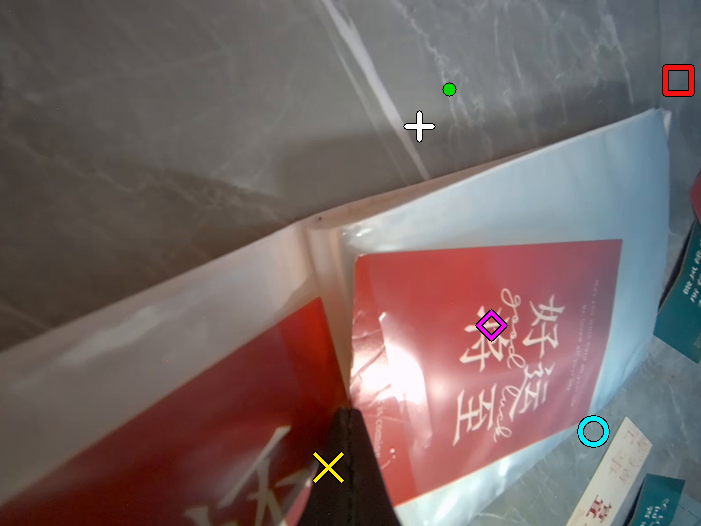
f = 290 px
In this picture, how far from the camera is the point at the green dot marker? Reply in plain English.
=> The point at the green dot marker sits about 116 millimetres away.
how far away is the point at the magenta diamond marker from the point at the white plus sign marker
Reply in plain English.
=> About 78 millimetres.
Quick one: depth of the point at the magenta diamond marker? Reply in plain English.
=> It's about 118 millimetres away.
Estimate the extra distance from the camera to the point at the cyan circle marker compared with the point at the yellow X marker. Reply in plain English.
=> Around 163 millimetres deeper.
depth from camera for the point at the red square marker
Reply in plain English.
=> Roughly 183 millimetres from the viewpoint.
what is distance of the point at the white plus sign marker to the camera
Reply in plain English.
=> Maybe 114 millimetres.
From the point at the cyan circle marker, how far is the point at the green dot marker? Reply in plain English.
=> Around 270 millimetres.
